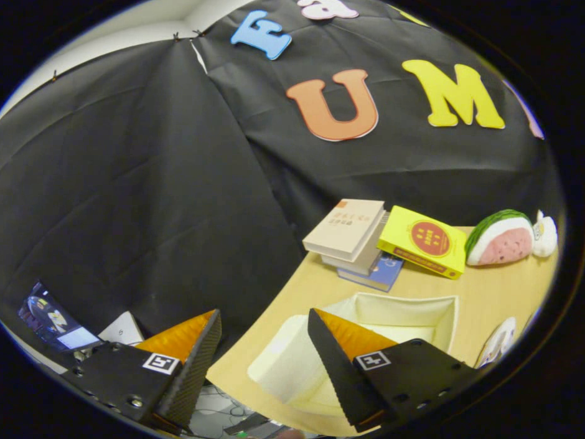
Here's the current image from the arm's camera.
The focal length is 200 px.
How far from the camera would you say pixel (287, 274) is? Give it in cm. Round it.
102 cm
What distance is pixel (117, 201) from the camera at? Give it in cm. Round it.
48 cm
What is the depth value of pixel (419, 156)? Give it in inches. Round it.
22 in
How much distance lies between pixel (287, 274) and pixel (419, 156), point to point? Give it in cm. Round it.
88 cm
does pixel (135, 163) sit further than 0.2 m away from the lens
yes
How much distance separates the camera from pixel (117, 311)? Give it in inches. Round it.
18 in
